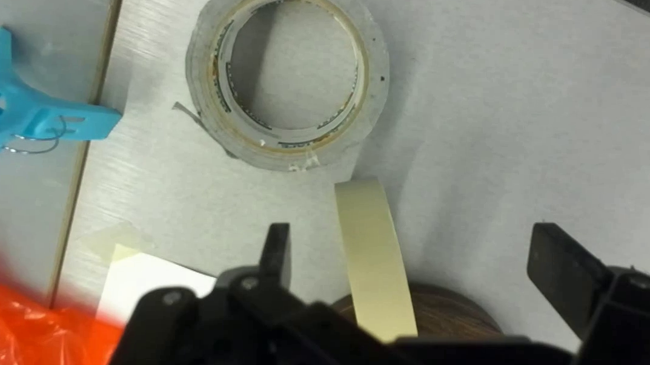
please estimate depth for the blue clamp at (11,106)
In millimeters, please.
It's about 200 mm away.
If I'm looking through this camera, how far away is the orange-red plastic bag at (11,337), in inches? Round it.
Somewhere near 12 in.
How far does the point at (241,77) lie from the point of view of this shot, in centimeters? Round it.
It's about 26 cm away.
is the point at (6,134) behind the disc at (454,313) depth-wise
No
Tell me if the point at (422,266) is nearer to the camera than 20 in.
Yes
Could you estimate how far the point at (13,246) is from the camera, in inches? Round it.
The camera is 12 in from the point at (13,246).
